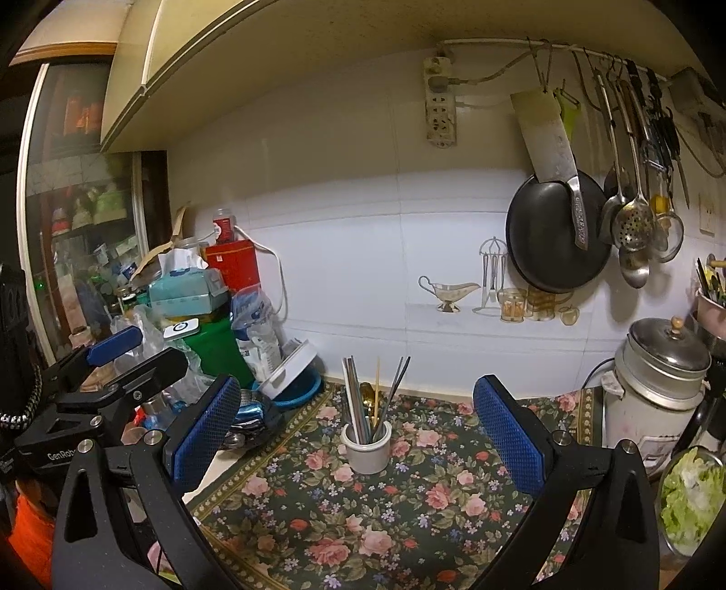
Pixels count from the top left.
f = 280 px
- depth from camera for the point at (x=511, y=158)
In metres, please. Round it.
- approx. 0.43 metres
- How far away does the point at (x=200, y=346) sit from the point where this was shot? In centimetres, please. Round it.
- approx. 57 centimetres
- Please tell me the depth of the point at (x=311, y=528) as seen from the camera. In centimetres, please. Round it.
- approx. 36 centimetres
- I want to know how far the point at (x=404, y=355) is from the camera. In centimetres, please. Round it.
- approx. 67 centimetres
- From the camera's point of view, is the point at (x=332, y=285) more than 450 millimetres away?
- yes
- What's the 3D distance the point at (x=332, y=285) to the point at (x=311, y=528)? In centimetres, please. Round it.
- approx. 54 centimetres
